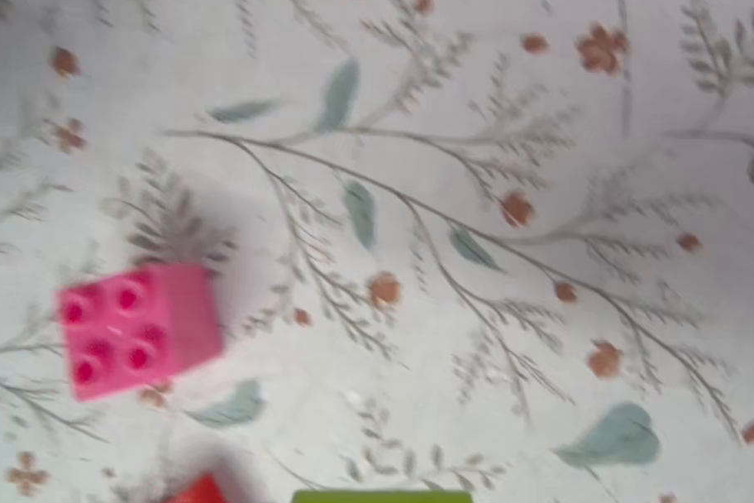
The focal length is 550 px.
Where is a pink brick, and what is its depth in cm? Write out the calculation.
Pixel: (140, 325)
Edge pixels: (126, 273), (152, 383)
Size in pixels = sqrt((152 - 126)^2 + (383 - 273)^2) = 113 px
Real size ≈ 3.1 cm
Distance from the camera = focal length * real size / size in pixels = 550 * 3.1 / 113 = 15.1 cm
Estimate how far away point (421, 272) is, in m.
0.196
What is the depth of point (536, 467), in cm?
18.8
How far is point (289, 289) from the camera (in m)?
0.198
